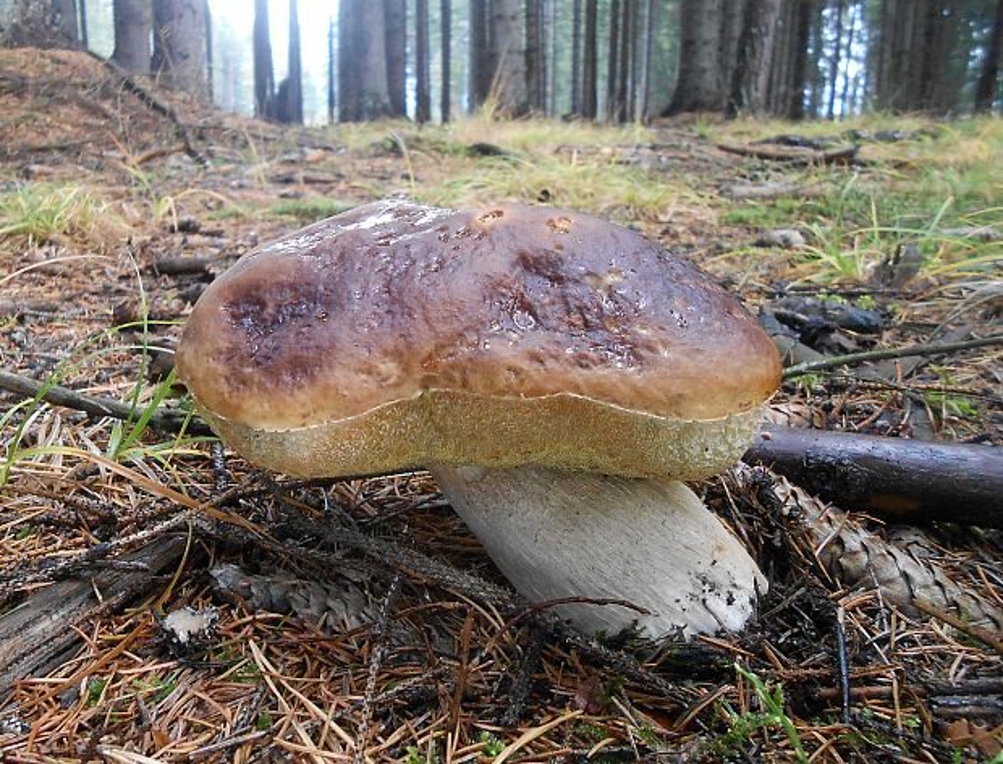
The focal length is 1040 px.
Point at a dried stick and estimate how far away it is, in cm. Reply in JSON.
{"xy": [796, 154], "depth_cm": 342.3}
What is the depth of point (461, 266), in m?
1.208
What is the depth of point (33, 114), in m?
3.130
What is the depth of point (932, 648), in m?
1.291
